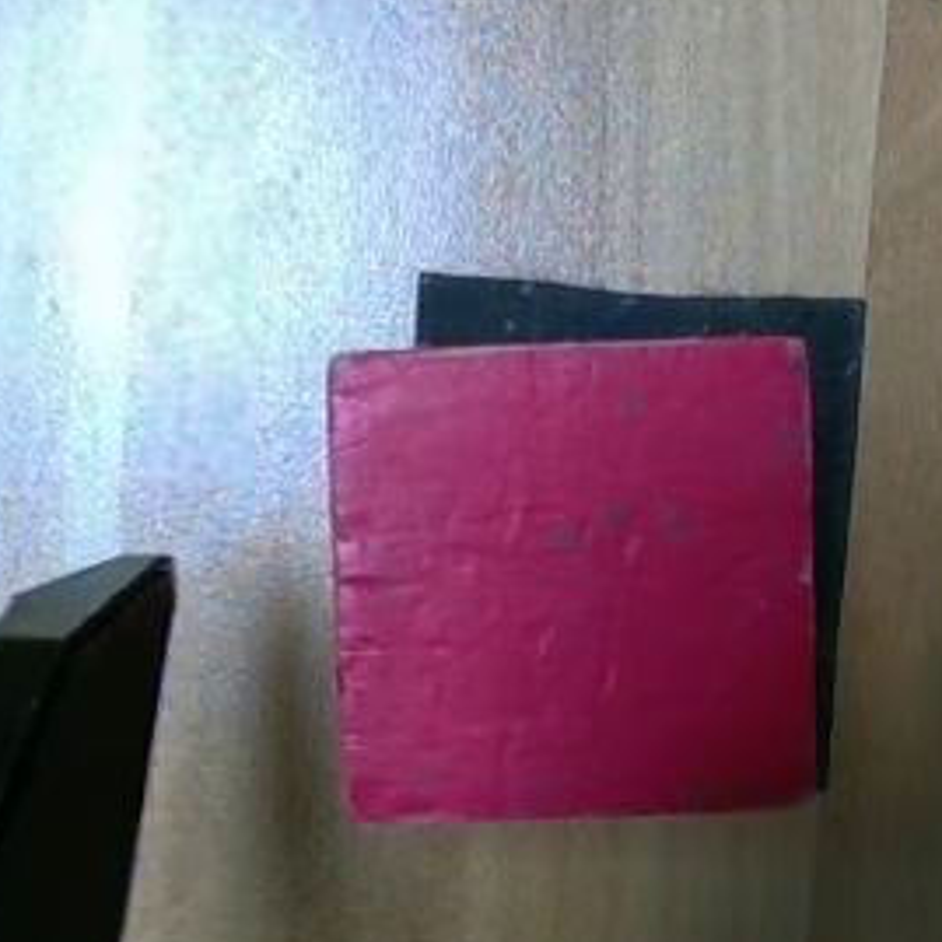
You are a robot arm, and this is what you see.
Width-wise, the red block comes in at 4.0 cm.
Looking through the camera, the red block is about 11.9 cm away.
